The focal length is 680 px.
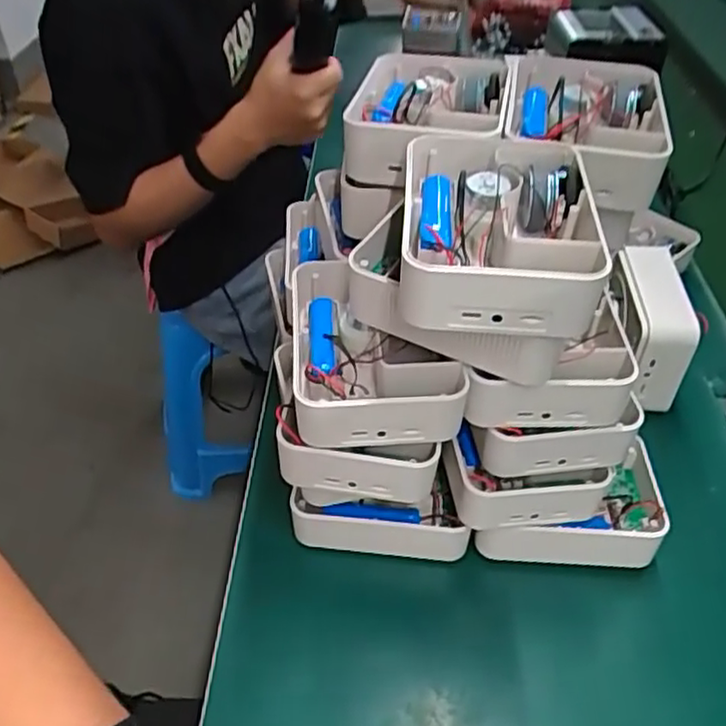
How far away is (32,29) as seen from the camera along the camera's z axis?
5.782 ft

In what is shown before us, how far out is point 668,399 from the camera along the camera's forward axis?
1.876 feet

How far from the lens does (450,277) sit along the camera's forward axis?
314 mm

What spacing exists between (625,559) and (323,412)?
0.252m

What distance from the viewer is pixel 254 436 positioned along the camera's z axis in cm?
125.5

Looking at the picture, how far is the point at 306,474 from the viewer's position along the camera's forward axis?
412 mm

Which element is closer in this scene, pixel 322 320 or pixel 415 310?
pixel 415 310

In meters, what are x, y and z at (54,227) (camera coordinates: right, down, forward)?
(-0.795, -0.348, 1.752)

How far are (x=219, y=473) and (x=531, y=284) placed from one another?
110.5 cm

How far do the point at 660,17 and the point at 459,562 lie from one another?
0.743 metres

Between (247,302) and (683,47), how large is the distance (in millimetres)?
683

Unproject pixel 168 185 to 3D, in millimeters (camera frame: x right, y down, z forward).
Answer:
(-232, -212, 811)

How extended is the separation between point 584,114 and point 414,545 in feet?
1.006

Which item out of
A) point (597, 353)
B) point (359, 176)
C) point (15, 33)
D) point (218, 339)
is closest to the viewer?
point (597, 353)

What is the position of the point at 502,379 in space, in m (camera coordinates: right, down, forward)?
(0.078, 0.009, 0.380)

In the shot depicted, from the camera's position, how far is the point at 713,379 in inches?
24.28

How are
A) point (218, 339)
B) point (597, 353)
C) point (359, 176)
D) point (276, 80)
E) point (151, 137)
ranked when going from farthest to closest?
point (218, 339) > point (151, 137) > point (276, 80) > point (359, 176) > point (597, 353)

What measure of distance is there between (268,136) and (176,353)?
520 millimetres

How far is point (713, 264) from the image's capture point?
75.7 centimetres

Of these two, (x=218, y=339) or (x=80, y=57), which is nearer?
(x=80, y=57)

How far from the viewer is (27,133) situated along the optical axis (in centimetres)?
203.0

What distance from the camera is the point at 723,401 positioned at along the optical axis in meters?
0.604

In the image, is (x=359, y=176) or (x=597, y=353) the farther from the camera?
(x=359, y=176)
